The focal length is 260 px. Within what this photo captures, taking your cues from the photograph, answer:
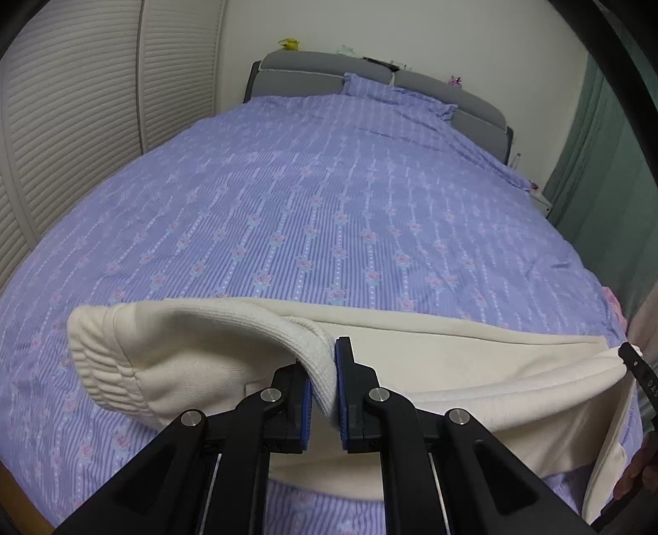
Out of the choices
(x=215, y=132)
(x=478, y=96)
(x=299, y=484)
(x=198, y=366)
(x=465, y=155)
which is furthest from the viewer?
(x=478, y=96)

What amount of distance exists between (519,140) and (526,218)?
4.695 ft

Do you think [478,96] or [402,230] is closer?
[402,230]

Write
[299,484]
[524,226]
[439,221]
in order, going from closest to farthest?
1. [299,484]
2. [439,221]
3. [524,226]

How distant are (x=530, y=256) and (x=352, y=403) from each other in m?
0.734

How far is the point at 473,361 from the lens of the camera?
11.71 inches

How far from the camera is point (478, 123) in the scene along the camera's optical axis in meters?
1.360

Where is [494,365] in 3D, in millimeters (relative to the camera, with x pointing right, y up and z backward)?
(235, -136, -298)

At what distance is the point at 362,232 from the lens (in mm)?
473

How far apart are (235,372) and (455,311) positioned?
354 mm

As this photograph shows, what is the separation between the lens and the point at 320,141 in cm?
82.1

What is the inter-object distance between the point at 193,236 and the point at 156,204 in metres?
0.161

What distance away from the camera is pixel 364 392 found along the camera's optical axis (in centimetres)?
8.0

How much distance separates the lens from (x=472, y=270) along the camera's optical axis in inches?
17.90

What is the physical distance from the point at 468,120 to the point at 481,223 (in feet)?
4.096

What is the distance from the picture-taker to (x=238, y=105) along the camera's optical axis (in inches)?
49.19

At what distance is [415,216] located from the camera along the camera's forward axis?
549 mm

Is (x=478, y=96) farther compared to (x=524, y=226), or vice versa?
(x=478, y=96)

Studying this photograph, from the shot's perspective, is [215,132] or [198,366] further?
[215,132]

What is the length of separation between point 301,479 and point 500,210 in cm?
88.6

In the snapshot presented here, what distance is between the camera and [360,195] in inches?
22.40

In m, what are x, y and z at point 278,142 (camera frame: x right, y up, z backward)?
(-0.159, 0.397, -0.754)

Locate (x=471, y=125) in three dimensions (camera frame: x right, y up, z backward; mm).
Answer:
(946, 952, -1358)
